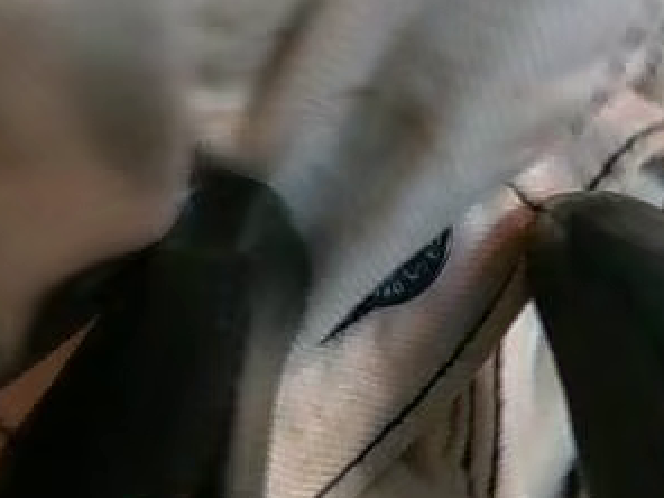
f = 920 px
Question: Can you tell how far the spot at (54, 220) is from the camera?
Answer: 77 mm

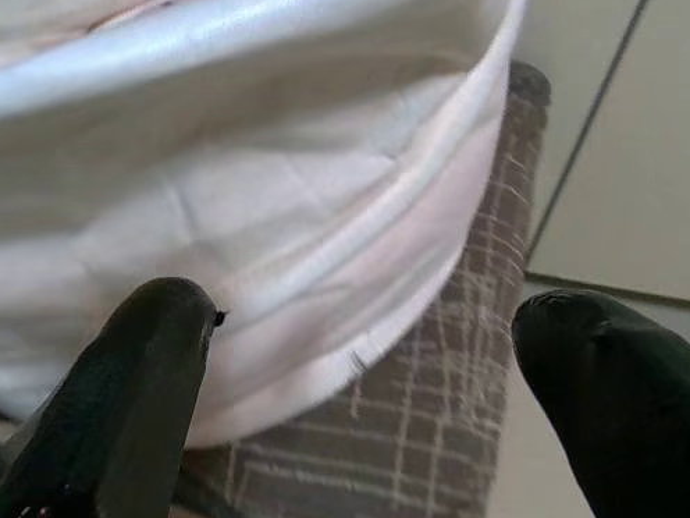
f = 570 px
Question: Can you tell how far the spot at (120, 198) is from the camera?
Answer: 142 mm

